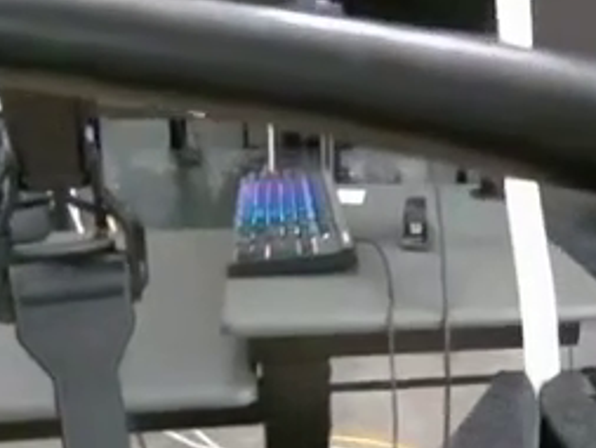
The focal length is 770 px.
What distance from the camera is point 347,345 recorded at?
842 millimetres

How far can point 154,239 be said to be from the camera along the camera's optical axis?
1356 mm

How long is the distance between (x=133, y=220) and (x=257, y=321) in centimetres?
34.8

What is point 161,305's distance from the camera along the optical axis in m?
1.087

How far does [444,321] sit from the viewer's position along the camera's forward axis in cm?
82.9

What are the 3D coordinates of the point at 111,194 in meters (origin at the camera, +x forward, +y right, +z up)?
(0.505, -0.110, 0.017)

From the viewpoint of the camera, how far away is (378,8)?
0.786ft

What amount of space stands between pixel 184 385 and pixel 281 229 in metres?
0.269

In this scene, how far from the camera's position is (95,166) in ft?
1.579

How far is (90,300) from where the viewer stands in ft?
1.685

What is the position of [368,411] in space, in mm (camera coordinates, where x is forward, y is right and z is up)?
(2593, 246, -644)

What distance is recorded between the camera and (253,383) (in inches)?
34.37

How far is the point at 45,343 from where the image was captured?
1.672 ft

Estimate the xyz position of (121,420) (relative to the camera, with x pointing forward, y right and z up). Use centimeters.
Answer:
(51.4, -11.0, -12.7)
